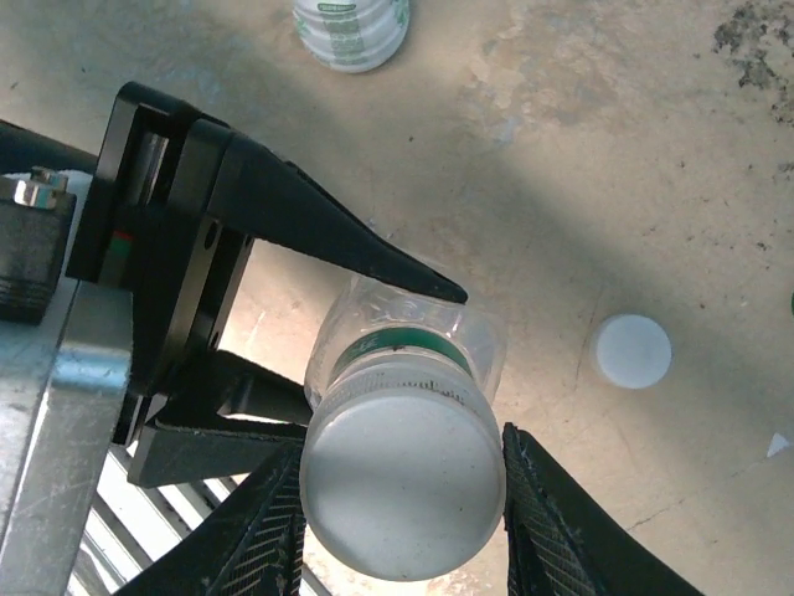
Which half of the photo would you search to find the loose cap located at 630,350, right or left?
Right
Suppose the white cap located at 405,486 slid a tiny bit left within the picture. Would its on-screen distance from the loose cap located at 630,350 grow?
Yes
If a sensor reports each object's distance from the lens in meters, which reading would be higher, the white cap located at 405,486 or the loose cap located at 630,350?
The loose cap
Comparing closeness to the camera, which of these claims is accurate: the loose cap located at 630,350 is nearer or the white cap located at 405,486 is nearer?
The white cap is nearer
